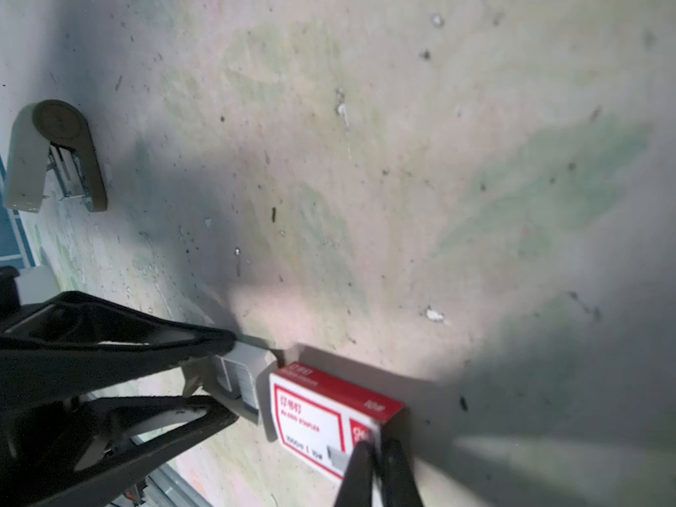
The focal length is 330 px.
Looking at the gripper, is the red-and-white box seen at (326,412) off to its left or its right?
It's left for the red-and-white box seen at (326,412).

